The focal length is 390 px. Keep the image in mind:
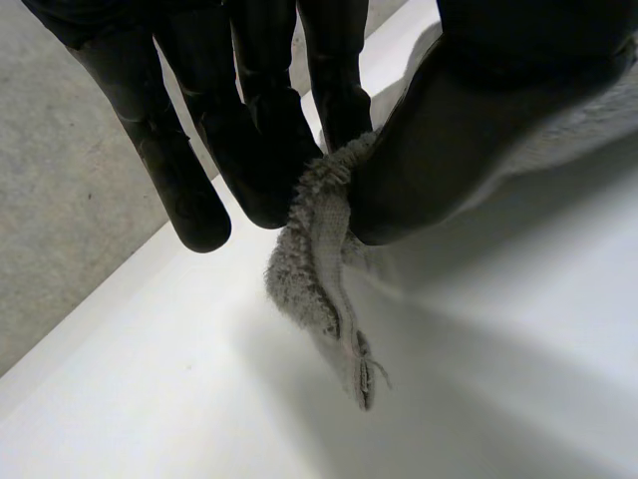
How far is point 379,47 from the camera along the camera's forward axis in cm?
63.4

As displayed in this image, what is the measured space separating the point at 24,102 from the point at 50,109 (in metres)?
0.027

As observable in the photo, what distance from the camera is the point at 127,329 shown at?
39.7cm

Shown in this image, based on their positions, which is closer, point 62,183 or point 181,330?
point 181,330

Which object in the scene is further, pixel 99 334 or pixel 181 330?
pixel 99 334

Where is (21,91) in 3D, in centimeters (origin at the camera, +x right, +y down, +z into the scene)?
(-37.5, -19.0, 48.8)

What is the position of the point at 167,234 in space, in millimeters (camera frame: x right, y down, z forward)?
(-216, -13, 554)

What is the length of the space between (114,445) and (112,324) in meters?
0.190

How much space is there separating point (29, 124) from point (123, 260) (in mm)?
213

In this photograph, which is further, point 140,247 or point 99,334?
point 140,247

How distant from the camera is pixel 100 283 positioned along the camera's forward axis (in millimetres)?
568

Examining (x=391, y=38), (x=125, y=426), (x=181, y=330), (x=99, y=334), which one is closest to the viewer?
(x=125, y=426)

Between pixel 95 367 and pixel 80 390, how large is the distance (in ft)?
0.076

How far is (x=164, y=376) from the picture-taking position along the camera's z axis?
293mm

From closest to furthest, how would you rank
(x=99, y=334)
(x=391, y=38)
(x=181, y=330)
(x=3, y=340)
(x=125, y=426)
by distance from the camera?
1. (x=125, y=426)
2. (x=181, y=330)
3. (x=99, y=334)
4. (x=3, y=340)
5. (x=391, y=38)

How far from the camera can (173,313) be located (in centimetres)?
36.2

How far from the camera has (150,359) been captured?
32.4 centimetres

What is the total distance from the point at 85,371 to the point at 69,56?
404 mm

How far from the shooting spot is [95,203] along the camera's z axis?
0.550m

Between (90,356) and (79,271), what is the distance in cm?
20.0

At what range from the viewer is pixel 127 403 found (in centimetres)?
29.6

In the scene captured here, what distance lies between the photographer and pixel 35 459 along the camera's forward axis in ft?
1.027

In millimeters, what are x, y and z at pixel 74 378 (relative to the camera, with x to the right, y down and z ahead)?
(-243, 134, 383)
